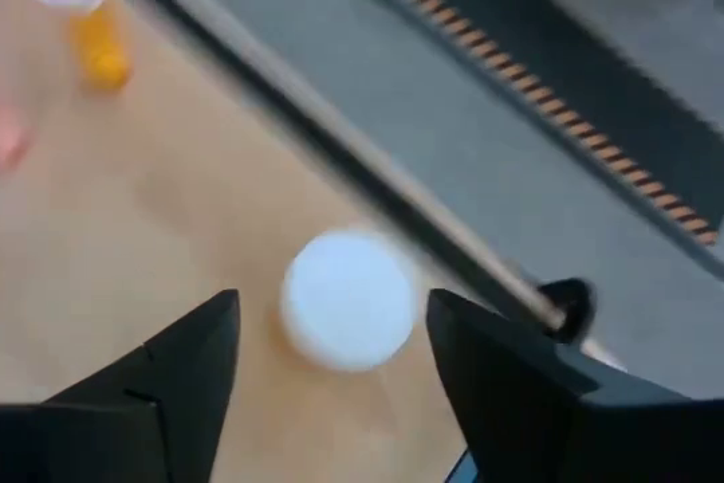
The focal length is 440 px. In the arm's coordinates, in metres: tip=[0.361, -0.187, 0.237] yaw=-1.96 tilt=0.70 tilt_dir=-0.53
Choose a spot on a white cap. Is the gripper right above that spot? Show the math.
White cap: pixel (349, 290)
Where the gripper would land: (325, 331)
Error right in the image ≈ 0.009 m
Error up in the image ≈ 0.013 m
Image right, in the arm's axes = (cos(yaw), sin(yaw)) = (cos(-1.96), sin(-1.96)) = (-0.379, -0.925)
Image up, in the arm's axes = (-sin(yaw), cos(yaw)) = (0.925, -0.379)
Move = error right · image right + error up · image up = 0.009 · (-0.379, -0.925) + 0.013 · (0.925, -0.379) = (0.009, -0.013) m
Goal = tip + move = (0.361, -0.187) + (0.009, -0.013) = (0.370, -0.200) m
Distance to move = √(0.009² + (-0.013)²) = 0.016 m
Lined up (within 0.02 m)? 0.016 < 0.02, so yes
